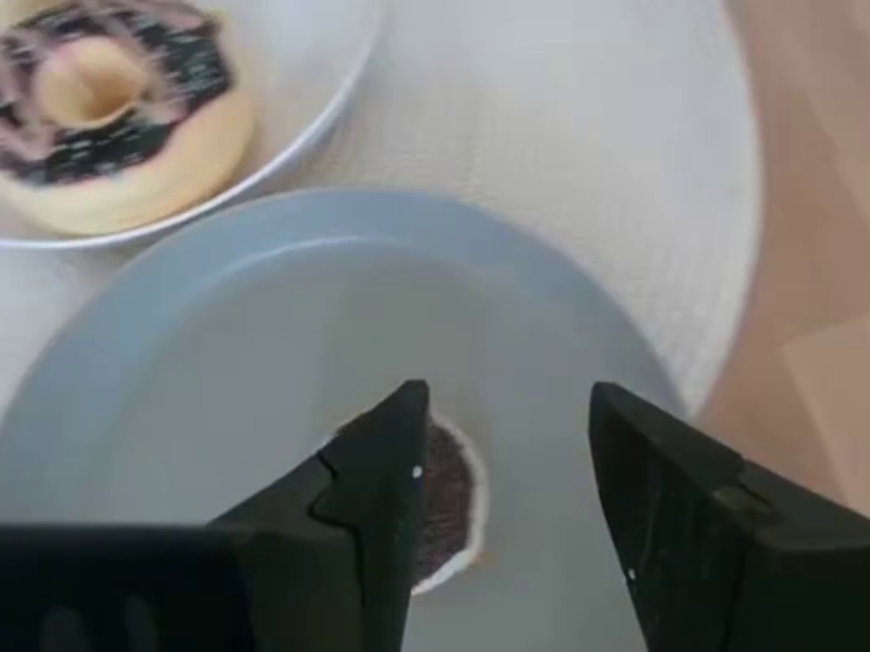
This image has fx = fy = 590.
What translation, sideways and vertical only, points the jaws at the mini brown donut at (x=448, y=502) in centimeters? Just 1.2 cm to the left and 4.6 cm down.
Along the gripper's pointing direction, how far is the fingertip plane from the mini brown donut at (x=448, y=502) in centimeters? 3.6 cm forward.
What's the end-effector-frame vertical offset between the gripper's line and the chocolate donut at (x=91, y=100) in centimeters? You need 5.7 cm up.
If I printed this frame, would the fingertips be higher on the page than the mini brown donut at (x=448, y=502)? Yes.
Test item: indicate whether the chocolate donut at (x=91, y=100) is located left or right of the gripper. Hmm, left.
